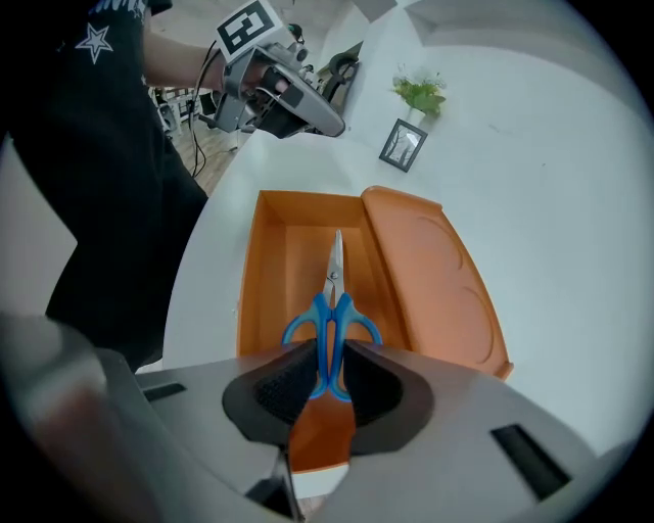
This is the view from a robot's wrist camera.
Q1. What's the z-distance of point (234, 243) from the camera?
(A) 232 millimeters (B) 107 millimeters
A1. (A) 232 millimeters

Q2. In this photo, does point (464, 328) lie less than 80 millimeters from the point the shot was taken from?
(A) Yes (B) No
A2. (B) No

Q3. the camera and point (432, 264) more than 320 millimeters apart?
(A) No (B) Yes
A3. (A) No

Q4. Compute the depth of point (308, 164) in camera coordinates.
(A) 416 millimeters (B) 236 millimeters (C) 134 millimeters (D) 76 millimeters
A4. (A) 416 millimeters

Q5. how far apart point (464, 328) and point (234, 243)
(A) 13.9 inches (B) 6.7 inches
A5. (A) 13.9 inches

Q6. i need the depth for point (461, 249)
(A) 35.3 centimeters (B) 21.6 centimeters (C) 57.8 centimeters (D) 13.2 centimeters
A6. (B) 21.6 centimeters

